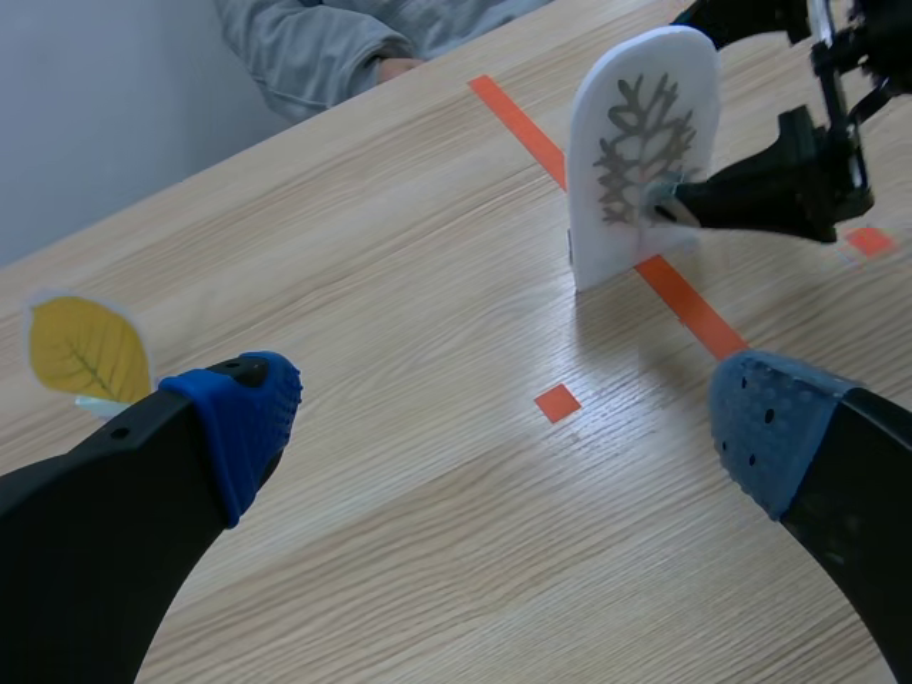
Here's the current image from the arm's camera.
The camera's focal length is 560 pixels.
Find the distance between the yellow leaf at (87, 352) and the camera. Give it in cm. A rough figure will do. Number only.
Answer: 34
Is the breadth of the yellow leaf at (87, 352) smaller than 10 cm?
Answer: yes
